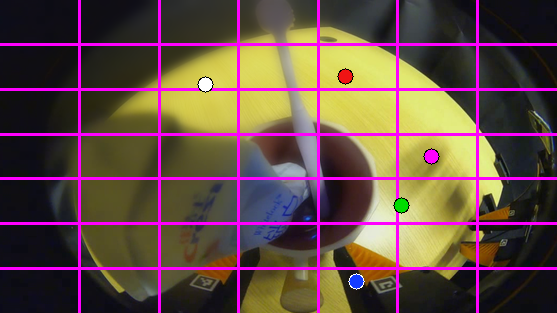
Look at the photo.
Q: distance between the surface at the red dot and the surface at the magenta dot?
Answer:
214 millimeters
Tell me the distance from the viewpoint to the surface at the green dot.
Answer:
156 millimeters
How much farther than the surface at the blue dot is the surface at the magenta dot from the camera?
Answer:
113 millimeters
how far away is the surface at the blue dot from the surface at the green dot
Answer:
140 millimeters
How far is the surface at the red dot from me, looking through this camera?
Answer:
259 millimeters
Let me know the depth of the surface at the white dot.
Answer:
285 millimeters
